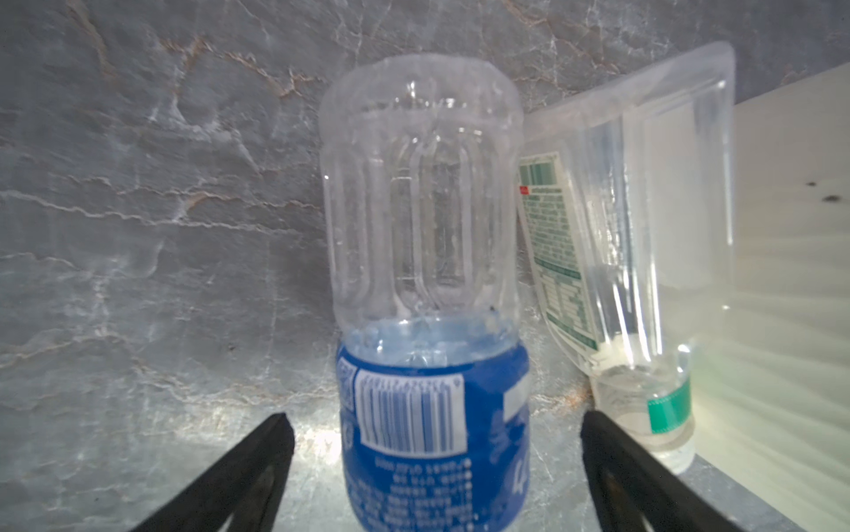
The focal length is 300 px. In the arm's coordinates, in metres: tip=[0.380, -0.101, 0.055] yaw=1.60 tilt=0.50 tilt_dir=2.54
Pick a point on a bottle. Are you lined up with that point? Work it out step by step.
Bottle: pixel (444, 462)
Where the gripper would land: (428, 434)
Gap right in the image ~ -0.003 m
Gap up in the image ~ 0.006 m (measured in the arm's xy plane; from this camera angle, the point appears below the landing spot)
Image right, in the arm's axes = (cos(yaw), sin(yaw)) = (cos(1.60), sin(1.60)) = (-0.029, 1.000)
Image up, in the arm's axes = (-sin(yaw), cos(yaw)) = (-1.000, -0.029)
Move = gap right * image right + gap up * image up = -0.003 * (-0.029, 1.000) + 0.006 * (-1.000, -0.029) = (-0.006, -0.003) m
Target = tip + move = (0.380, -0.101) + (-0.006, -0.003) = (0.374, -0.104) m
Length of the move = sqrt((-0.006)**2 + (-0.003)**2) = 0.007 m
Lined up (within 0.02 m)? 0.007 < 0.02, so yes
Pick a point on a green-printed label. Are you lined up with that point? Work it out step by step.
Green-printed label: pixel (668, 408)
Where the gripper would land: (428, 434)
Gap right in the image ~ 0.104 m
Gap up in the image ~ -0.010 m (measured in the arm's xy plane; from this camera angle, the point appears above the landing spot)
Image right, in the arm's axes = (cos(yaw), sin(yaw)) = (cos(1.60), sin(1.60)) = (-0.029, 1.000)
Image up, in the arm's axes = (-sin(yaw), cos(yaw)) = (-1.000, -0.029)
Move = gap right * image right + gap up * image up = 0.104 * (-0.029, 1.000) + (-0.010) * (-1.000, -0.029) = (0.007, 0.104) m
Target = tip + move = (0.380, -0.101) + (0.007, 0.104) = (0.387, 0.003) m
Length of the move = sqrt(0.007**2 + 0.104**2) = 0.104 m
Lined up (within 0.02 m)? 0.104 >= 0.02, so no
